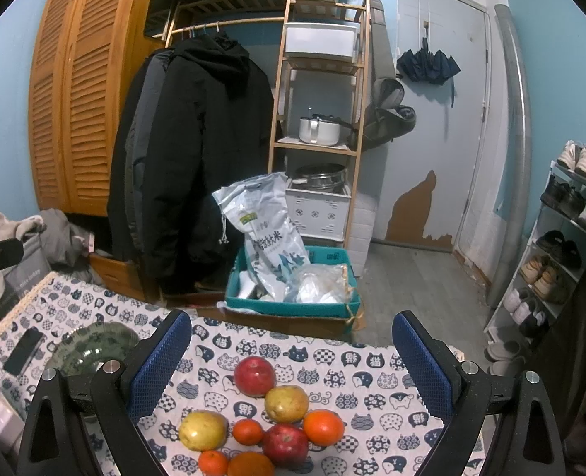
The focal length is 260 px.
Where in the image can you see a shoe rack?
(565, 241)

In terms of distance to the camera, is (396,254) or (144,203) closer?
(144,203)

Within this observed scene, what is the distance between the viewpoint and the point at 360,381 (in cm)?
41.3

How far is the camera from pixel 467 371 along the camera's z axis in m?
0.063

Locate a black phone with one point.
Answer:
(24,349)

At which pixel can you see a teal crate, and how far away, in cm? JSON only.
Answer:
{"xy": [291, 299], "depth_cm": 67.3}

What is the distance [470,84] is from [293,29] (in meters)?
1.376

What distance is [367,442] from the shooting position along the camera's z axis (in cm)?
30.4

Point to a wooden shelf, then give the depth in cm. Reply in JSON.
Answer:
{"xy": [320, 100], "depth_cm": 99.0}

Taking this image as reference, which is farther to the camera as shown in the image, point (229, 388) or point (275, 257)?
point (275, 257)

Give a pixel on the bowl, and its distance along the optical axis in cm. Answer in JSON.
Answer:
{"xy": [92, 342], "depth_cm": 41.0}

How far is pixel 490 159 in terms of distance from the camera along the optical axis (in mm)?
1288

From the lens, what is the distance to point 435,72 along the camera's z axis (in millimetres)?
1087

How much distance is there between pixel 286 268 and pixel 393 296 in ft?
2.633

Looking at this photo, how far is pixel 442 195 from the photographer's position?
156.1cm

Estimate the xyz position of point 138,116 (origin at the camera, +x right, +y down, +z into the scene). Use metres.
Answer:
(-0.459, -0.364, 0.598)

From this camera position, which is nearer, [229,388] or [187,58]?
[229,388]

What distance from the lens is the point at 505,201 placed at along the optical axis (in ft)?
3.962

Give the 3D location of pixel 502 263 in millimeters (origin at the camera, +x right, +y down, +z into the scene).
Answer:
(1189, 137, 1089)

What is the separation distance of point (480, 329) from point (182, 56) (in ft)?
5.561

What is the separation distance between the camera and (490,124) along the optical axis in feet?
3.984

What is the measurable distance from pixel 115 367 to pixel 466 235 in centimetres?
202.4
